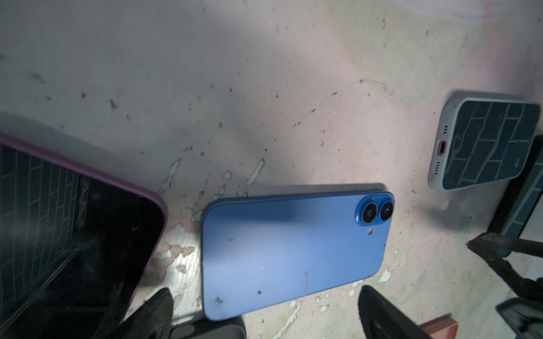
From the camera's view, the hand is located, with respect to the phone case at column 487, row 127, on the left.
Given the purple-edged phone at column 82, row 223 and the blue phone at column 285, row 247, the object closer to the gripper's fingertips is the blue phone.
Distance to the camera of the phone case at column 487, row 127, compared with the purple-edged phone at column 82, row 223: farther.
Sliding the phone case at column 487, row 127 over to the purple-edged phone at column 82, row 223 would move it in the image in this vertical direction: down.
